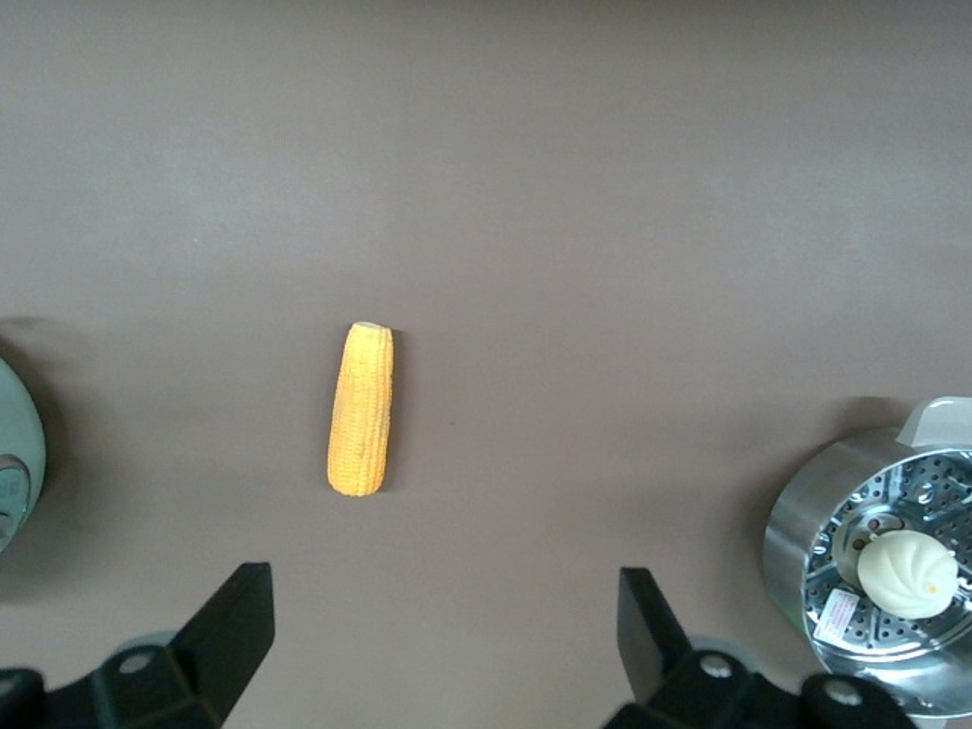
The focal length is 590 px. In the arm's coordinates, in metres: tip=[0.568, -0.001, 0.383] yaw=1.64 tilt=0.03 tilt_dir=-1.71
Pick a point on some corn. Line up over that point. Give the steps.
Corn: pixel (362, 398)
Spot straight below the gripper: (487, 385)
Error right in the picture ≈ -0.107 m
Error up in the picture ≈ -0.004 m
Picture right, in the arm's axes = (cos(yaw), sin(yaw)) = (cos(1.64), sin(1.64)) = (-0.069, 0.998)
Picture up, in the arm's axes = (-sin(yaw), cos(yaw)) = (-0.998, -0.069)
Move = error right · picture right + error up · picture up = -0.107 · (-0.069, 0.998) + (-0.004) · (-0.998, -0.069) = (0.011, -0.107) m
New position = tip + move = (0.568, -0.001) + (0.011, -0.107) = (0.579, -0.108) m
Length of the move = √(0.011² + (-0.107)²) = 0.108 m
Lined up before moving (within 0.02 m)? 0.108 ≥ 0.02, so no
